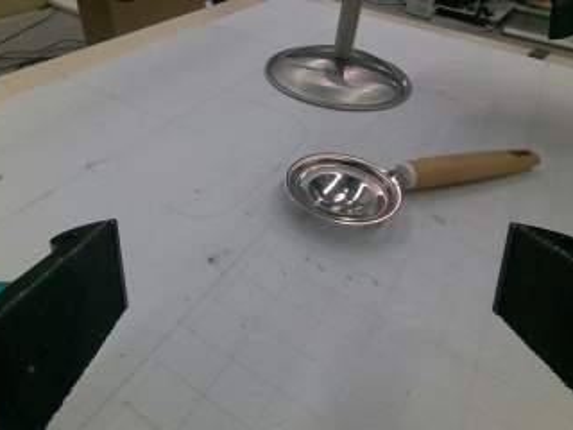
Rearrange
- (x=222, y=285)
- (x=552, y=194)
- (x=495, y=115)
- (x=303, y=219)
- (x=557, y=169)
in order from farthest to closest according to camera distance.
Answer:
(x=495, y=115), (x=557, y=169), (x=552, y=194), (x=303, y=219), (x=222, y=285)

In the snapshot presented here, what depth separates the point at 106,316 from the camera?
0.08 meters

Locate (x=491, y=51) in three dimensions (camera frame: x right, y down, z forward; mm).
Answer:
(263, -211, 508)

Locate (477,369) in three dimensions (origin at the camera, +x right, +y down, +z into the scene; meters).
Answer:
(0.087, 0.071, 0.180)

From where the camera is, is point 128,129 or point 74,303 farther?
point 128,129

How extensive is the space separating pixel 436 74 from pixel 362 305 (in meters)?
0.33

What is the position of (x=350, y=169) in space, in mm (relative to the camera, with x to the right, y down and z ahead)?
(43, -31, 268)

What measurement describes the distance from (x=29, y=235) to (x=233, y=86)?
222mm

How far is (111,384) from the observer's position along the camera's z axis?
15.6 cm

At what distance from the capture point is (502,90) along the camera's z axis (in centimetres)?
41.7

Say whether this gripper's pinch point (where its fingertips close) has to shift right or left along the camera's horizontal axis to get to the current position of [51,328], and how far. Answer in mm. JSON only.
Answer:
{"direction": "left", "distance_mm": 43}

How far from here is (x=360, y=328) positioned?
18.9 cm

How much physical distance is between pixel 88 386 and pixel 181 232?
0.304ft

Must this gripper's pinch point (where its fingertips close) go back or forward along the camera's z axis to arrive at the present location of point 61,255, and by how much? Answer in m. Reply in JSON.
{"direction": "back", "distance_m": 0.047}

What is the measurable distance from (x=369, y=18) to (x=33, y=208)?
20.06 inches

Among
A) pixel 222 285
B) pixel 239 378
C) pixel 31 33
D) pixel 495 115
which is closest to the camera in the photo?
pixel 239 378

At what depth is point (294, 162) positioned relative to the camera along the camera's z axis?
10.49 inches

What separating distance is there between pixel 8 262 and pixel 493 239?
0.28 meters

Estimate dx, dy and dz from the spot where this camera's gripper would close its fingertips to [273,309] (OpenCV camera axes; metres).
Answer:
(-0.012, 0.039, 0.077)

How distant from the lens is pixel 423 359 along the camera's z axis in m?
0.18

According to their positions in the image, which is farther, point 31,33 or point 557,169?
point 31,33

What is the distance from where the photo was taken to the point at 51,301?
62mm

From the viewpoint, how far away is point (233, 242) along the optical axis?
0.721 feet

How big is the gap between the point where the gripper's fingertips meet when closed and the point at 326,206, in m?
0.13

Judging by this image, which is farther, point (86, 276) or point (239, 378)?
point (239, 378)

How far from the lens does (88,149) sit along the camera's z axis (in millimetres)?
269

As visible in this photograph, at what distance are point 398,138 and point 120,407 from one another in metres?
0.27
